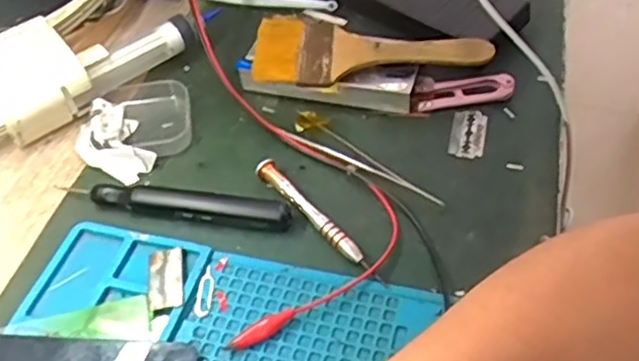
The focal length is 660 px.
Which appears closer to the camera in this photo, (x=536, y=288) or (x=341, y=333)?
(x=536, y=288)

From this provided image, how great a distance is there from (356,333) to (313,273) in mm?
44

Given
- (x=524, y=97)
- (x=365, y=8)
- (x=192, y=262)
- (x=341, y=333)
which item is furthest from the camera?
(x=365, y=8)

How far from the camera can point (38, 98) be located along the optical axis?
43.8cm

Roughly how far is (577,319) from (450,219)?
0.128m

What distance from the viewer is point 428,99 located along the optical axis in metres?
0.464

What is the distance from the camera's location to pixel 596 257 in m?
0.296

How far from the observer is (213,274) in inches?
14.98

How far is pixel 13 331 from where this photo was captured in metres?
0.363

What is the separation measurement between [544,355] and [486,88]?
9.45 inches

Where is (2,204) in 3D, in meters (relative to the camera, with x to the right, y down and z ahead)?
(-0.204, 0.015, 0.438)

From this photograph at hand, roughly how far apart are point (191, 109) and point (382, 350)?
0.229m

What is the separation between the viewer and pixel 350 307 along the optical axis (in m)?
0.359

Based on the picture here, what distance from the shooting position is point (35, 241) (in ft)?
1.344

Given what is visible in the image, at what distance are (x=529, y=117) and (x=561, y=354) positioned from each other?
0.219m

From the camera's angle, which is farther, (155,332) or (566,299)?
(155,332)

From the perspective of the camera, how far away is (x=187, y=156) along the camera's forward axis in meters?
0.450

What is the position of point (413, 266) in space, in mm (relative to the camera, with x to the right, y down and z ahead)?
(53, 49, 372)

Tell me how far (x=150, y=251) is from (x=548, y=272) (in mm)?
225

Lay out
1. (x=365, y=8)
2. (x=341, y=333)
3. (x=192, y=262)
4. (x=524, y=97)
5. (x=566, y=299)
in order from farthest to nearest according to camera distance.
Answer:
(x=365, y=8) → (x=524, y=97) → (x=192, y=262) → (x=341, y=333) → (x=566, y=299)

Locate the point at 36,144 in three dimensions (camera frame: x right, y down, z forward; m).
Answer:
(-0.197, -0.026, 0.470)

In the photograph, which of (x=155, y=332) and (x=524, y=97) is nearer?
(x=155, y=332)

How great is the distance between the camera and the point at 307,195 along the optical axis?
1.340ft
